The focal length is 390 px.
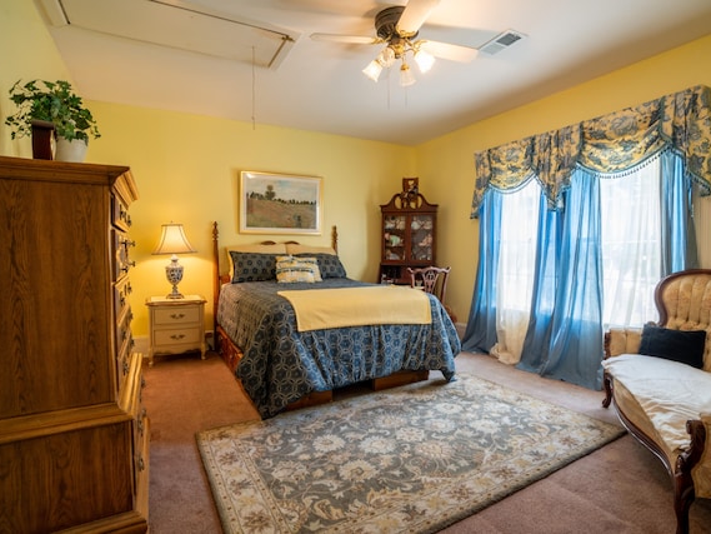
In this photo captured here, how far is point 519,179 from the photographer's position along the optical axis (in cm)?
385

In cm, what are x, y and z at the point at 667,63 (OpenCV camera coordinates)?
(230, -150, 275)

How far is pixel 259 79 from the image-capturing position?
3.35m

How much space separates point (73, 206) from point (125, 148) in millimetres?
3120

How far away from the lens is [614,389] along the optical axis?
91.9 inches

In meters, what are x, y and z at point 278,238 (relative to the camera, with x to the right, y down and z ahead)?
(-0.93, -0.35, 4.70)

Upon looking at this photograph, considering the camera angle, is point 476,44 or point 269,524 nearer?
point 269,524

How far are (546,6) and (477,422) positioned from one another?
259 centimetres

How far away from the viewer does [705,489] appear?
4.63 ft

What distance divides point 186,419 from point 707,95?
13.4 ft

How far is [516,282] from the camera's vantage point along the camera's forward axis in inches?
156

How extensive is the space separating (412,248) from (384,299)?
2.13m

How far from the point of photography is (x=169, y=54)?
2930 mm

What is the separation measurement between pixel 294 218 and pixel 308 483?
3.36 metres

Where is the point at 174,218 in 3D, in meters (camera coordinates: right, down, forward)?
(-1.93, -0.52, 4.21)

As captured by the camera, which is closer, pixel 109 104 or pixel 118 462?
pixel 118 462

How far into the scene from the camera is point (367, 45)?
8.99ft

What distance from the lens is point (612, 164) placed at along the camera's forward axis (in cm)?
303

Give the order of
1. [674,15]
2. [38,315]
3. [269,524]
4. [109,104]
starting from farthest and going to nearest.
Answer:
[109,104], [674,15], [269,524], [38,315]

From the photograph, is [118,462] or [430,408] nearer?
[118,462]

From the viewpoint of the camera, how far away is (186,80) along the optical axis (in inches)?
134

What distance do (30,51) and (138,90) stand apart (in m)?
1.41

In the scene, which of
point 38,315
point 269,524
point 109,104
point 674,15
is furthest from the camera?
point 109,104
